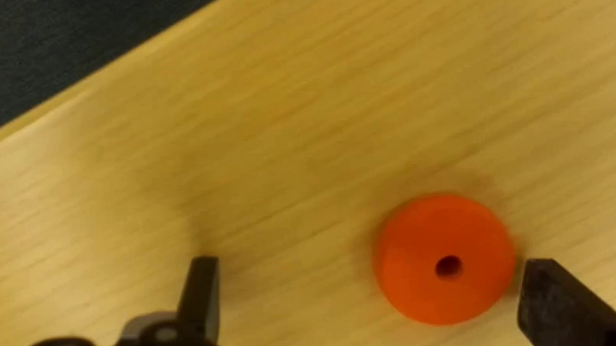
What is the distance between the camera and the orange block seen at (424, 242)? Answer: The camera is 15.4 centimetres from the orange block seen at (424, 242).
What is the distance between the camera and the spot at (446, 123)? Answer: The camera is 15.4 centimetres from the spot at (446, 123).
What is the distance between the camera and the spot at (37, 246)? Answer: The camera is 15.3 centimetres from the spot at (37, 246).
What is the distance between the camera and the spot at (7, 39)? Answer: The camera is 112.3 centimetres from the spot at (7, 39).
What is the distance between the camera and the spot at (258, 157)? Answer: The camera is 15.2 centimetres from the spot at (258, 157).
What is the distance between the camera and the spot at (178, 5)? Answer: The camera is 112.4 centimetres from the spot at (178, 5).
